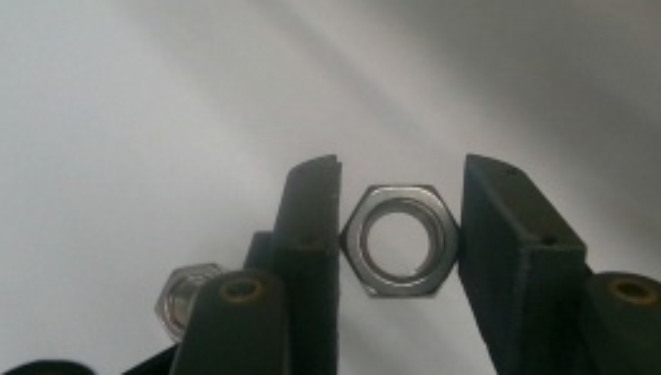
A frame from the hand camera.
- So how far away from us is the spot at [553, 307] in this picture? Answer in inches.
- It's about 3.0 in away.
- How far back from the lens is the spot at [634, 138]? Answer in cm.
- Roughly 15.7 cm from the viewpoint.
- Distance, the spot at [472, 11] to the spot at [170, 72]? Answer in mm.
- They're about 101 mm apart.
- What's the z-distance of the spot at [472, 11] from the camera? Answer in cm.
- Roughly 17.7 cm.
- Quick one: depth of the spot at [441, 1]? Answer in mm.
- 180 mm.
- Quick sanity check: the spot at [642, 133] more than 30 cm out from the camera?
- no
